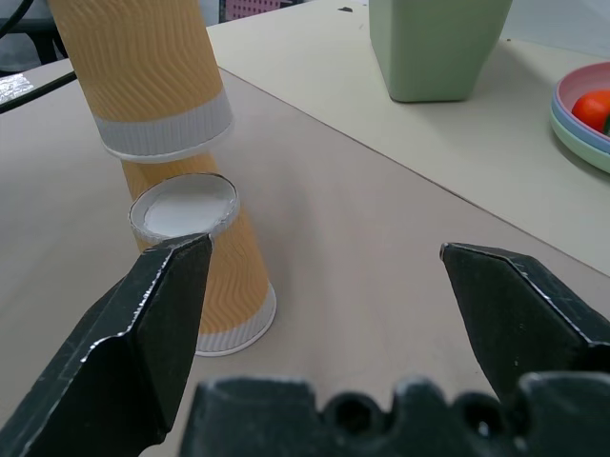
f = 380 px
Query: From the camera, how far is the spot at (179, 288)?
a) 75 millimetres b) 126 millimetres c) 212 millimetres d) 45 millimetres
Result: a) 75 millimetres
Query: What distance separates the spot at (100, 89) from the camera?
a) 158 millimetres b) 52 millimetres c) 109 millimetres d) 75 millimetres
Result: a) 158 millimetres
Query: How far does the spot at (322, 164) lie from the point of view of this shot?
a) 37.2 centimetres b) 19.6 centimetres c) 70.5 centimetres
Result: a) 37.2 centimetres
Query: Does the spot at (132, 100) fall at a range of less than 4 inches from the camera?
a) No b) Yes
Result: a) No
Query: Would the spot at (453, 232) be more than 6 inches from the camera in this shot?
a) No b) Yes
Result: b) Yes
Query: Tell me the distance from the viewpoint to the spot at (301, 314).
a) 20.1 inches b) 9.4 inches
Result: b) 9.4 inches
